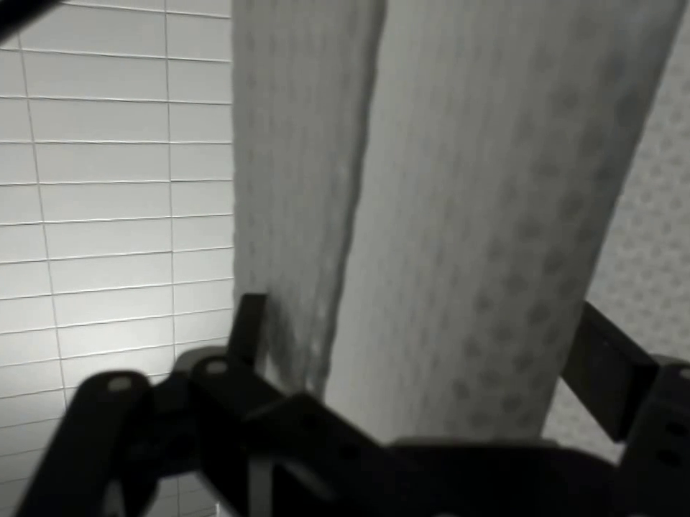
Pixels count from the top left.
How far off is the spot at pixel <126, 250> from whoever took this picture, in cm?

103.7 centimeters.

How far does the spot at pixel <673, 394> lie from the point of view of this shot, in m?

0.112 meters.

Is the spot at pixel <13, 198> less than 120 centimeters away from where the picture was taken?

Yes.

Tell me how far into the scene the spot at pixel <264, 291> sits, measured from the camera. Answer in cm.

15.1 centimeters.

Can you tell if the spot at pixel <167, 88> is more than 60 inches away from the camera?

No.

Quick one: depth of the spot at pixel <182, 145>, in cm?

100.2 centimeters.

